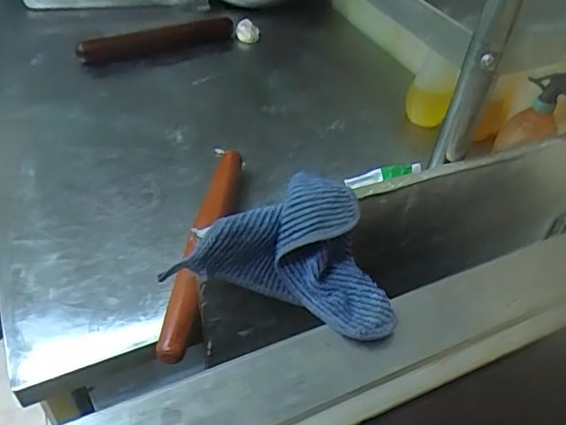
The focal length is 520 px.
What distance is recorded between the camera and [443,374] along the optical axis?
48.8cm

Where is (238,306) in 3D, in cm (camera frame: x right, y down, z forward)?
(-5.0, 10.7, 59.3)

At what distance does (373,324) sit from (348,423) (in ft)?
0.33

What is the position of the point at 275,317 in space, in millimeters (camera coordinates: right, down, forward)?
(-9, 124, 617)

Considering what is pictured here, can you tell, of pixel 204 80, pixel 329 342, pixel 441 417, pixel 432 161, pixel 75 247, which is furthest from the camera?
pixel 204 80

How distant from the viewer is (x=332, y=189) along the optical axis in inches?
21.15

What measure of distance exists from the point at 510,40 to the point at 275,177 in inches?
14.66

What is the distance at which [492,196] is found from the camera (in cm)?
65.5

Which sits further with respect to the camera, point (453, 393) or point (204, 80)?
point (204, 80)

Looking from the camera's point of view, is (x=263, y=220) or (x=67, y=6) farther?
(x=67, y=6)

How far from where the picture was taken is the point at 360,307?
526mm

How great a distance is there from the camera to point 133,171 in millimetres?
795

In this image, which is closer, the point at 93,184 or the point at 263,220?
the point at 263,220

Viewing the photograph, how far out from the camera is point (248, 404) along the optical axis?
45.7 cm

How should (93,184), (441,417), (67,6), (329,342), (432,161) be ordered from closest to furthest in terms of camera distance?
1. (441,417)
2. (329,342)
3. (432,161)
4. (93,184)
5. (67,6)

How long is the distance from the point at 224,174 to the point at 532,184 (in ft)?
1.41

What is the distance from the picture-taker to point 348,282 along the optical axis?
0.55 meters

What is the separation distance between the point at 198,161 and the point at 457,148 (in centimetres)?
39.1

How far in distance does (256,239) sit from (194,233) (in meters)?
0.06

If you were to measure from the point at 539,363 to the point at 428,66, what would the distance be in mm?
497

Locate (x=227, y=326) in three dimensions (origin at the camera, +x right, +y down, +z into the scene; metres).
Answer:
(-0.065, 0.132, 0.608)

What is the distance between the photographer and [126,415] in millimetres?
443

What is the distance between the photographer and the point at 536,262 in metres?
0.59
